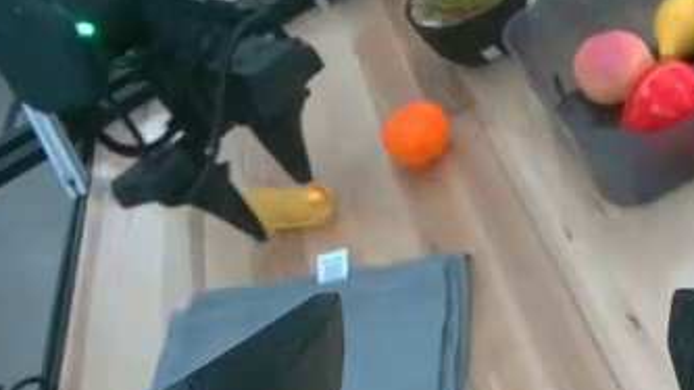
**If the yellow toy lemon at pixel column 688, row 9 gets towed away from the middle of the image, which side goes first, right or left?**
Right

**Should the operator aim the camera further left or right to push the round pink toy peach out of the frame sooner?**
Left

